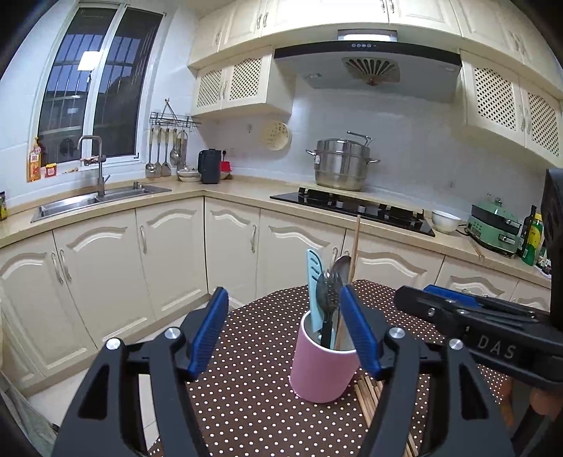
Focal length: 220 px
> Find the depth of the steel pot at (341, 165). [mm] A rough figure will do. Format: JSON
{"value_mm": 942}
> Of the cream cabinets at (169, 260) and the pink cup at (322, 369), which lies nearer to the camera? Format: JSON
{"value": "pink cup"}
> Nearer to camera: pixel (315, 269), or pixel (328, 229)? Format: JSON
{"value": "pixel (315, 269)"}
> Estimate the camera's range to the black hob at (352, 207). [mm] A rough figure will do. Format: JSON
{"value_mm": 884}
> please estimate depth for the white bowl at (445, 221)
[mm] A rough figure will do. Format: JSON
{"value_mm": 717}
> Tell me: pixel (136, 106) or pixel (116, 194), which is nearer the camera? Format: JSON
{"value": "pixel (116, 194)"}
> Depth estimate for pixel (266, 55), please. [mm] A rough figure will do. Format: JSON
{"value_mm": 988}
